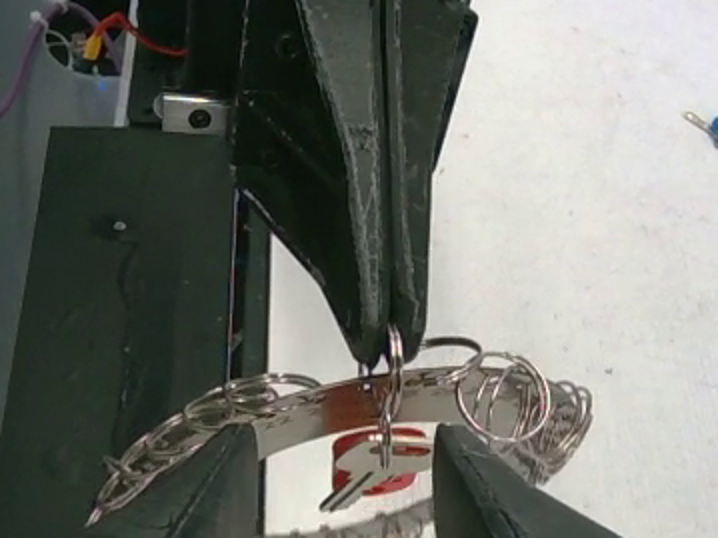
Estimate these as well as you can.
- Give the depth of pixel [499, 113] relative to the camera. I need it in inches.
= 24.1
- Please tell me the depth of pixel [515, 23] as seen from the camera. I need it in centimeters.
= 66.1
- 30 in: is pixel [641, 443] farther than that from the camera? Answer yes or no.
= No
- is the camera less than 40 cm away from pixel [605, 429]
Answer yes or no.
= No
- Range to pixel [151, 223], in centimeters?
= 53.6
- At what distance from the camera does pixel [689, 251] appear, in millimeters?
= 560
